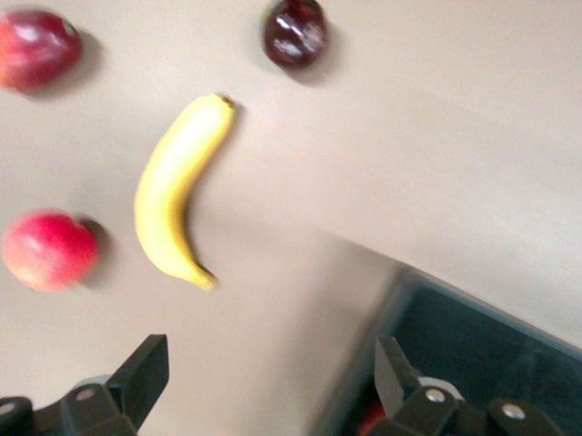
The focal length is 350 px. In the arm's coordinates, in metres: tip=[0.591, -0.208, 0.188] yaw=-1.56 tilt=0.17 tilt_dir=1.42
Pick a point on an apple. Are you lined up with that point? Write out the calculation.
Apple: at (49, 250)
Where the gripper would land: (316, 272)
Offset right in the picture ≈ -0.252 m
Offset up in the picture ≈ 0.029 m
Picture right, in the arm's axes = (cos(yaw), sin(yaw)) = (cos(-1.56), sin(-1.56)) = (0.011, -1.000)
Picture up, in the arm's axes = (-sin(yaw), cos(yaw)) = (1.000, 0.011)
Move = offset right × picture right + offset up × picture up = -0.252 × (0.011, -1.000) + 0.029 × (1.000, 0.011) = (0.026, 0.252) m
New position = tip + move = (0.591, -0.208) + (0.026, 0.252) = (0.617, 0.044) m
Distance to move = √(0.026² + 0.252²) = 0.253 m
Lined up (within 0.02 m)? 0.253 ≥ 0.02, so no
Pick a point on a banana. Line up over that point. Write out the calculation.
Banana: at (183, 153)
Where the gripper would land: (316, 272)
Offset right in the picture ≈ -0.119 m
Offset up in the picture ≈ 0.117 m
Picture right, in the arm's axes = (cos(yaw), sin(yaw)) = (cos(-1.56), sin(-1.56)) = (0.011, -1.000)
Picture up, in the arm's axes = (-sin(yaw), cos(yaw)) = (1.000, 0.011)
Move = offset right × picture right + offset up × picture up = -0.119 × (0.011, -1.000) + 0.117 × (1.000, 0.011) = (0.116, 0.120) m
New position = tip + move = (0.591, -0.208) + (0.116, 0.120) = (0.707, -0.088) m
Distance to move = √(0.116² + 0.120²) = 0.167 m
Lined up already (within 0.02 m)? 0.167 ≥ 0.02, so no
